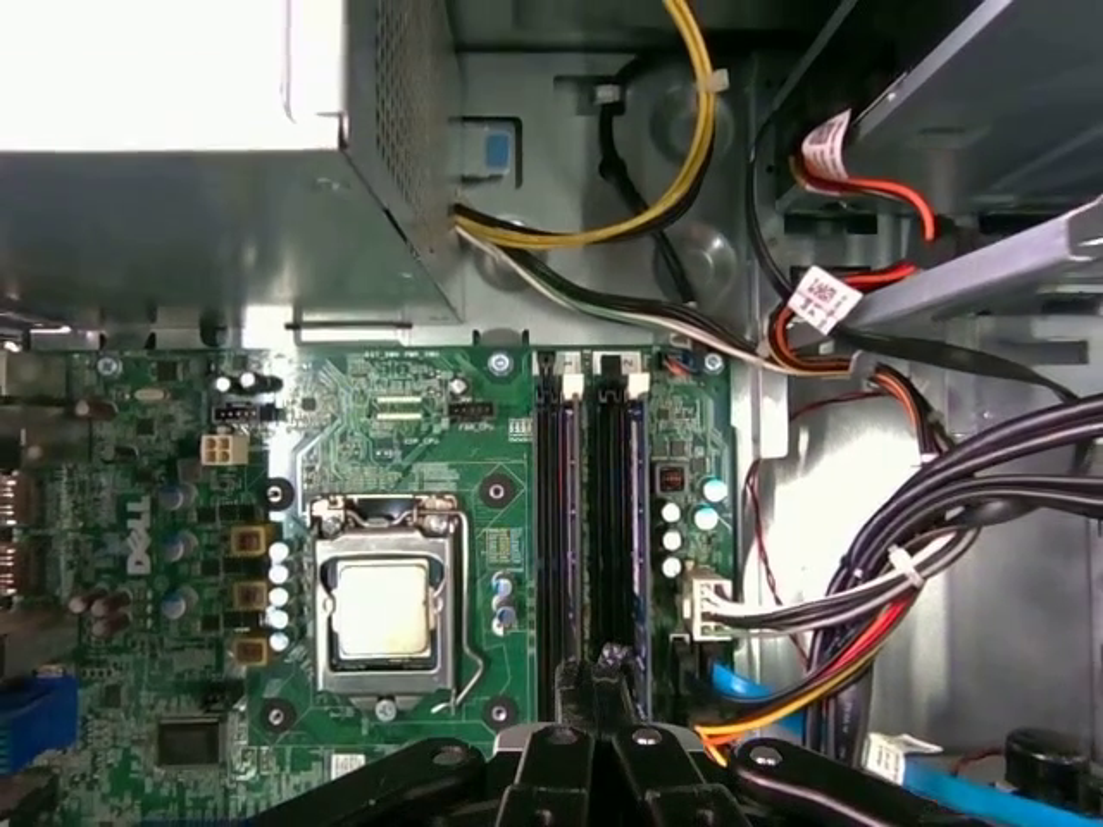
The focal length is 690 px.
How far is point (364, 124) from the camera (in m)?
0.103
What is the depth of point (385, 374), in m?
0.234
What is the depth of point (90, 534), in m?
0.230
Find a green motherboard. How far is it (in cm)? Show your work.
Pixel: (190, 524)
Opposite edges: (49, 588), (539, 582)
Size in the image = √((539 - 49)² + (588 - 582)²) = 490 px
Real size ≈ 16.6 cm
Depth = focal length · real size / size in the image = 690 · 16.6 / 490 = 23.4 cm
